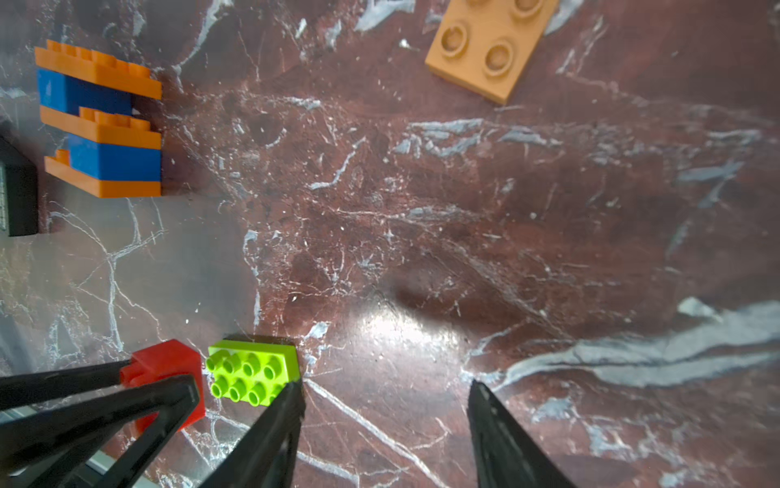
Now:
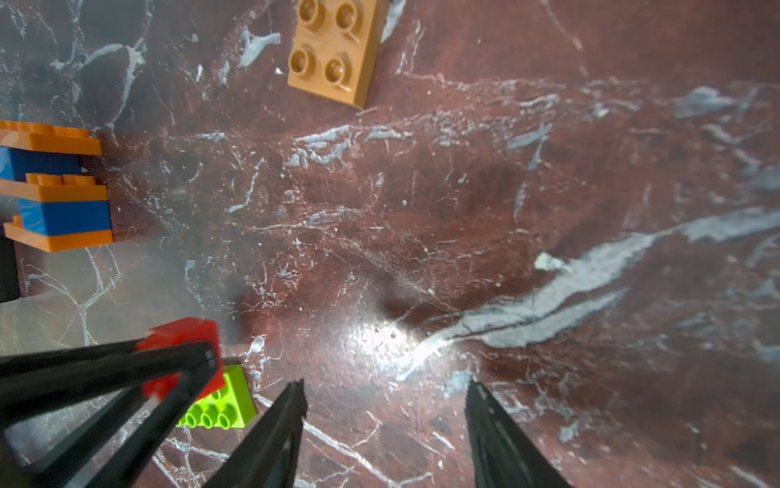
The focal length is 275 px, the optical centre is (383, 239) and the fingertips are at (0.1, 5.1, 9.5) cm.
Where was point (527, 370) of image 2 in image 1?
[639, 411]
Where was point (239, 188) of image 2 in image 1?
[327, 165]
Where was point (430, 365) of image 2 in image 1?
[523, 386]
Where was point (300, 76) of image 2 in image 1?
[447, 56]
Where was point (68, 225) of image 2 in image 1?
[120, 171]
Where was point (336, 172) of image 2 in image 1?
[454, 168]
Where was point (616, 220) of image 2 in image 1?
out of view
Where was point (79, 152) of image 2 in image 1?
[139, 92]
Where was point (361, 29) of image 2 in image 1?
[539, 15]
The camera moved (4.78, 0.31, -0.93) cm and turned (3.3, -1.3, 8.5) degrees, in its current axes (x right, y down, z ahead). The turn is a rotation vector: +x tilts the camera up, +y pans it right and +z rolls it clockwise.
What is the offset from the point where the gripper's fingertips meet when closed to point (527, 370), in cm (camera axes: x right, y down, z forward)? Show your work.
Same point in image 1: (639, 411)
Lens distortion: small
Corrected for the turn = (639, 411) rotated by (-3.3, 1.3, -8.5) degrees = (686, 395)
Disparity in x = 686 − 527 = 159 px
Pixels from centre = 686 − 383 = 303 px
Depth = (focal length × move right − pixels from centre × move ahead) / disparity = (275 × 4.78 − 303 × (-0.93)) / 159 = (1314.5 − (-281.79)) / 159 = 1596.29 / 159 = 10.0 cm
Right of the camera ≈ 5.3 cm
Down from the camera ≈ 4.5 cm
From the fingertips = (right, down, depth) − fingertips = (5.3, 4.5, 10.0) − (0.1, 5.1, 9.5) = (5.2, -0.6, 0.5) cm
If I closed now, would that point be between the fingertips? no
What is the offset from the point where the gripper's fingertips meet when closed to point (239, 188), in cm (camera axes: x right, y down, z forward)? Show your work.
Same point in image 1: (327, 165)
Lens distortion: small
Corrected for the turn = (327, 165) rotated by (-3.3, 1.3, -8.5) degrees = (325, 190)
Disparity in x = 325 − 239 = 86 px
Pixels from centre = 325 − 383 = -58 px
Depth = (focal length × move right − pixels from centre × move ahead) / disparity = (275 × 4.78 − (-58) × (-0.93)) / 86 = (1314.5 − 53.94) / 86 = 1260.56 / 86 = 14.7 cm
Right of the camera ≈ -7.7 cm
Down from the camera ≈ -2.5 cm
From the fingertips = (right, down, depth) − fingertips = (-7.7, -2.5, 14.7) − (0.1, 5.1, 9.5) = (-7.8, -7.6, 5.2) cm
If I closed now, would that point be between the fingertips? no
